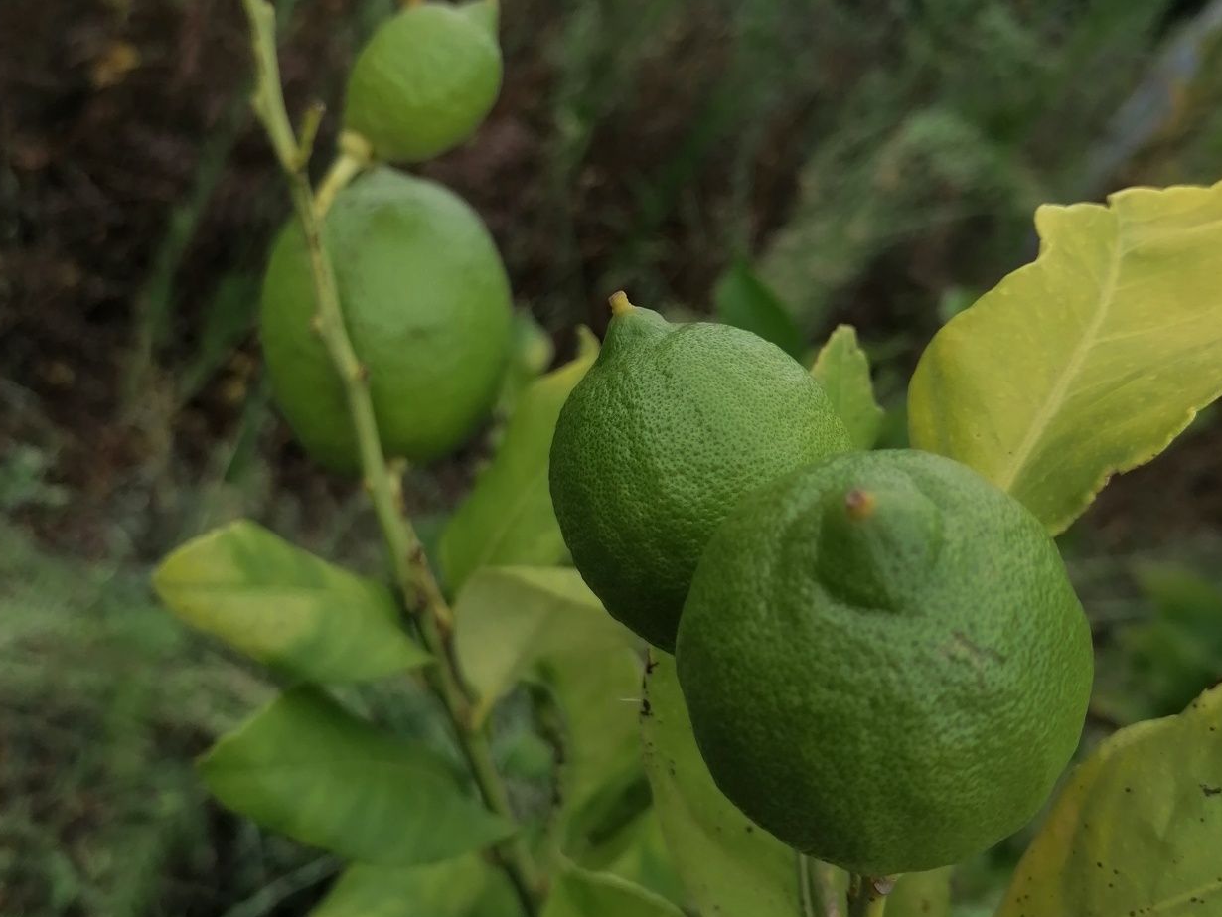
| the green lemon at (884, 663)_width | 50 mm |
